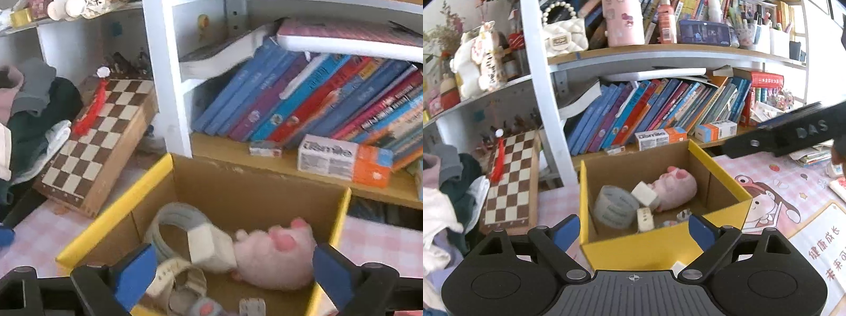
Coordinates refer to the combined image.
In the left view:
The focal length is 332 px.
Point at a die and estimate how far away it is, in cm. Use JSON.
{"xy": [253, 308], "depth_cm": 32.9}
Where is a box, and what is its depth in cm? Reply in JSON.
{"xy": [111, 226], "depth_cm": 34.7}
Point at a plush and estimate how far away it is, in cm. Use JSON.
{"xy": [275, 256], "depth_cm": 33.6}
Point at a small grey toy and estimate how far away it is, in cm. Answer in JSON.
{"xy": [204, 312], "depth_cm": 30.8}
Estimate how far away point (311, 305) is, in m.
0.23
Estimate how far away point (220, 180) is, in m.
0.42
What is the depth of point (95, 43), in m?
0.81
